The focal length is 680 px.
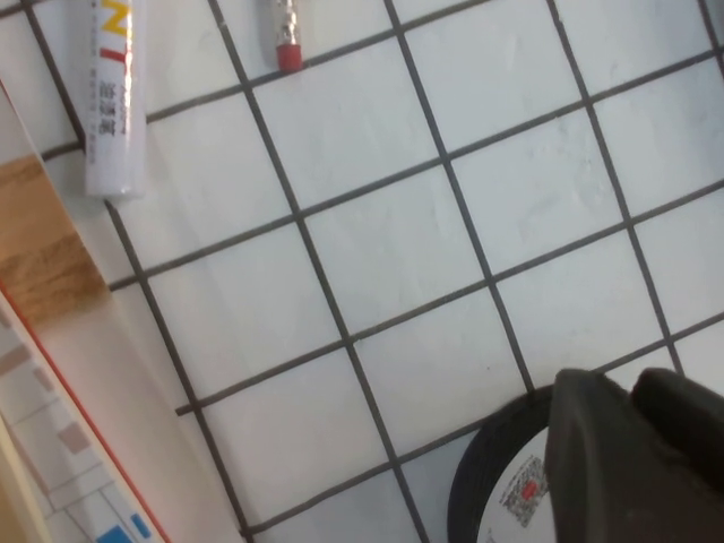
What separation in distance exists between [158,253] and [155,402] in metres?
0.041

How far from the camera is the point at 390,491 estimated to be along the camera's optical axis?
20.5 cm

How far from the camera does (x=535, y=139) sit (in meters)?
0.209

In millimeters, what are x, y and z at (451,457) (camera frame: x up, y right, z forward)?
(-53, 29, 208)

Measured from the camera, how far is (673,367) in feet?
0.713

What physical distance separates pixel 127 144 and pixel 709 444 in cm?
14.8

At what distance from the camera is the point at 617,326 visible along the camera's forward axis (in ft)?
0.703

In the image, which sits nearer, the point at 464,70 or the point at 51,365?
the point at 51,365

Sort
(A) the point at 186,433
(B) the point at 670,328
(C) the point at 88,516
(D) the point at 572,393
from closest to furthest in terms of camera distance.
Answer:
(D) the point at 572,393
(C) the point at 88,516
(A) the point at 186,433
(B) the point at 670,328

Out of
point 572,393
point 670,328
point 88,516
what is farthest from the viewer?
point 670,328

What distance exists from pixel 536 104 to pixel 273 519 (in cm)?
14.6

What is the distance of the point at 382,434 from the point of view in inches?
8.04

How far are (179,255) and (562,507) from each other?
150mm

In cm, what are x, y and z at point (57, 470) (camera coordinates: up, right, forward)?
(-4.6, -7.3, 17.0)

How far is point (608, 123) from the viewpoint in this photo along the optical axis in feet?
0.696

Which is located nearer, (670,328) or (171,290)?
(171,290)

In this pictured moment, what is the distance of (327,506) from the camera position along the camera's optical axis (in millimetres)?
202

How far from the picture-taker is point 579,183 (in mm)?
211

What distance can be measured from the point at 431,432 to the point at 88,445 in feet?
0.314

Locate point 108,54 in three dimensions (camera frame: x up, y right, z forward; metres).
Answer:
(0.058, -0.063, 0.176)

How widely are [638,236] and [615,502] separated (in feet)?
0.544

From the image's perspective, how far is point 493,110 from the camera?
0.207 m

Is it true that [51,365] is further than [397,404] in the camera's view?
No
